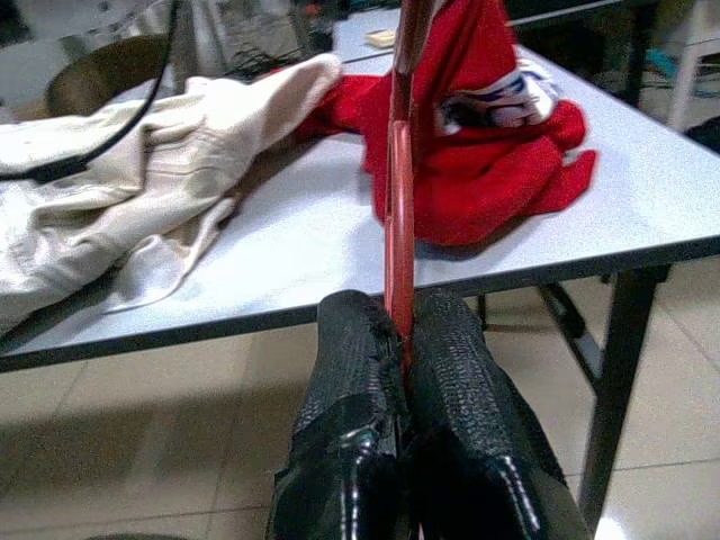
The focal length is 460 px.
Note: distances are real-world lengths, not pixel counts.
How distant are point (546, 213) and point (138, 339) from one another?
0.292 m

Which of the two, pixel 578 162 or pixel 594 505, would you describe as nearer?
pixel 578 162

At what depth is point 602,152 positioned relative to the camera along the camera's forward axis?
0.381 metres

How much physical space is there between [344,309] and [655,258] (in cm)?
28.2

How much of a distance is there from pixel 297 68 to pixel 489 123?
257 mm

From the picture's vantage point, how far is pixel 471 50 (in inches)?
10.94

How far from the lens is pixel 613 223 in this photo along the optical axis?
0.301 metres

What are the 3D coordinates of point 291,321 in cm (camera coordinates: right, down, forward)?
(-4.3, 3.6, 30.0)

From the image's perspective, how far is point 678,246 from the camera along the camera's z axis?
0.281 m

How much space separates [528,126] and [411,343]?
288 millimetres

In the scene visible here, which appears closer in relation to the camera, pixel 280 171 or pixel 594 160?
pixel 594 160

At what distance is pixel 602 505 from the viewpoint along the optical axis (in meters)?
0.589

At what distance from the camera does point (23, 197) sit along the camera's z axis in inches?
16.25

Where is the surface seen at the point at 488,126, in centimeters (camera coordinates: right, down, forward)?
(9.2, -9.8, 31.5)

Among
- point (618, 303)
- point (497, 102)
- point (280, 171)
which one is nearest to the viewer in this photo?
point (497, 102)

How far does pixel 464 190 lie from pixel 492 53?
0.280ft

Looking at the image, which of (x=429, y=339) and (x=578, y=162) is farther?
(x=578, y=162)

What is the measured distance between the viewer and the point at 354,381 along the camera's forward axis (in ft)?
0.205

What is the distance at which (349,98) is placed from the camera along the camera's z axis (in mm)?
549

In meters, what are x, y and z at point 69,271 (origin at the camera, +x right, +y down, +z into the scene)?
(-0.213, 0.004, 0.337)

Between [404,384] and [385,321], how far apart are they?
0.035 ft

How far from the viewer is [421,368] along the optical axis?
0.069m

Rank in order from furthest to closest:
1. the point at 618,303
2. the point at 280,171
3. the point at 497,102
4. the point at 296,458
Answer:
1. the point at 280,171
2. the point at 618,303
3. the point at 497,102
4. the point at 296,458
